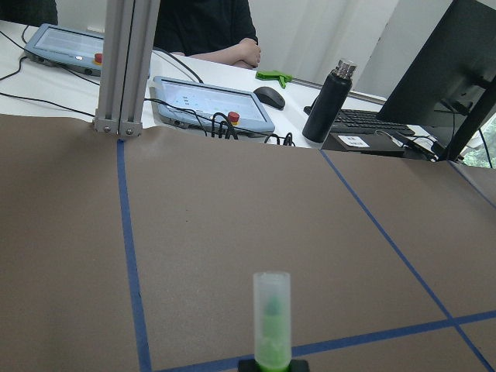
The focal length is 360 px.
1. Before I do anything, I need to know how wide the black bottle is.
about 6.9 centimetres
